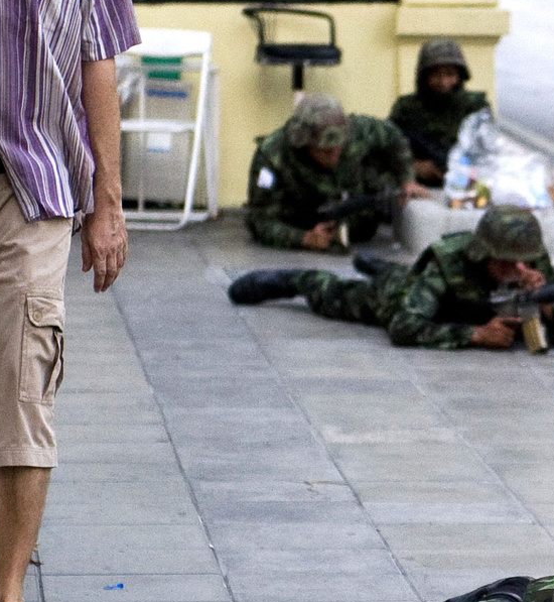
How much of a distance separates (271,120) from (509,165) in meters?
3.33

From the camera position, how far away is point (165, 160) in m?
22.5

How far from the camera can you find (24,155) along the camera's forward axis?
888cm

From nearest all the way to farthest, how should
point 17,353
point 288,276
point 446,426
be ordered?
point 17,353 → point 446,426 → point 288,276

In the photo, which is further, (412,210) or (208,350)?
(412,210)

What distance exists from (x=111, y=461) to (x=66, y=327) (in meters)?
4.36

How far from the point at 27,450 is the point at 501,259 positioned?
736 centimetres

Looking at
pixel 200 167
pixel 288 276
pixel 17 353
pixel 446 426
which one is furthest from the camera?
pixel 200 167

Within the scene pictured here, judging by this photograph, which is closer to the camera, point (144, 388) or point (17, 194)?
point (17, 194)

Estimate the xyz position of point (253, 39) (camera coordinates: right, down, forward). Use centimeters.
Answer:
(-15, -168, 2319)

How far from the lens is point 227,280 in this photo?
62.8 feet

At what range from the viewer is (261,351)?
16.4 meters

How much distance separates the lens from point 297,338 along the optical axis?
666 inches

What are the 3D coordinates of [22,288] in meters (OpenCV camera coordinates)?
(-0.62, -0.03, 8.86)

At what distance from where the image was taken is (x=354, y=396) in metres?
14.9

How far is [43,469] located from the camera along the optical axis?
890 cm

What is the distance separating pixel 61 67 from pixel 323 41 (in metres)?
14.4

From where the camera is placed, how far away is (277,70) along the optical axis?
23.3 metres

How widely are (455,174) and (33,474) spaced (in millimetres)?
11530

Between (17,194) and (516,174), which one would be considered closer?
(17,194)

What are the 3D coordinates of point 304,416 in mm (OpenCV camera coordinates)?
(109, 456, 14206)

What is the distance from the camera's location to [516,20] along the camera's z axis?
5817 centimetres

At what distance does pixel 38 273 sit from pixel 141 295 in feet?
31.5
